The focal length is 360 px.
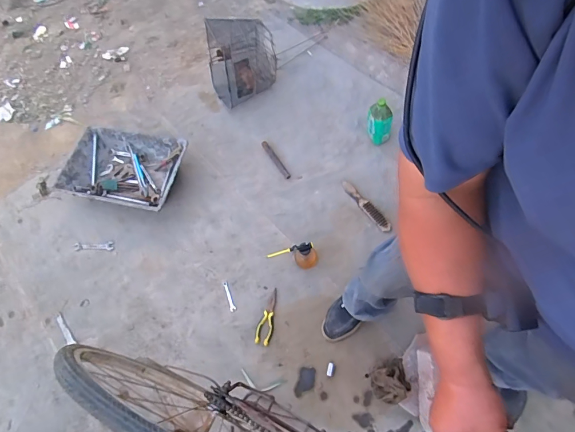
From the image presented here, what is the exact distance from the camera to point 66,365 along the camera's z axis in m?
0.566

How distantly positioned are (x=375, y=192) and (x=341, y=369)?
2.108ft

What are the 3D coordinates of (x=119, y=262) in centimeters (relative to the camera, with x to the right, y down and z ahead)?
(-63.7, 17.4, 137.8)

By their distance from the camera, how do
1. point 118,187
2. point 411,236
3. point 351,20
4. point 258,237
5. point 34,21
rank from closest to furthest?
point 411,236 < point 258,237 < point 118,187 < point 351,20 < point 34,21

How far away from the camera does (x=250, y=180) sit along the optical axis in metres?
1.459

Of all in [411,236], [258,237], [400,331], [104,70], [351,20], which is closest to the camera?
[411,236]

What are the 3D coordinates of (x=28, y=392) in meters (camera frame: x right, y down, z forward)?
(-0.829, 0.564, 1.166)

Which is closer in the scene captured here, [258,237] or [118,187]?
[258,237]

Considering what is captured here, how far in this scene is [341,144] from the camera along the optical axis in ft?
4.892

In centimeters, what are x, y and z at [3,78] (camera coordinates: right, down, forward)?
(-146.4, -70.6, 187.3)

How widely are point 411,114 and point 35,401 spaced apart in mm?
1410

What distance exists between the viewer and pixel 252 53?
1.605m

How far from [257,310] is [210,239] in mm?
329

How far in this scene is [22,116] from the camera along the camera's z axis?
1.734 meters

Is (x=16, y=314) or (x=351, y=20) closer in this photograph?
(x=16, y=314)

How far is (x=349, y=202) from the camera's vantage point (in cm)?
137.9

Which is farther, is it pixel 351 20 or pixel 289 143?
pixel 351 20

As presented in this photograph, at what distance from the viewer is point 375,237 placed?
50.93 inches

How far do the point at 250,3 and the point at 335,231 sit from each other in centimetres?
133.0

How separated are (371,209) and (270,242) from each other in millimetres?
390

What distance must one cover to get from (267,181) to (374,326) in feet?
2.205

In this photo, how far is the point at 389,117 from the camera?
4.238ft

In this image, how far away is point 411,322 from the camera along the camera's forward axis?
120.0 cm
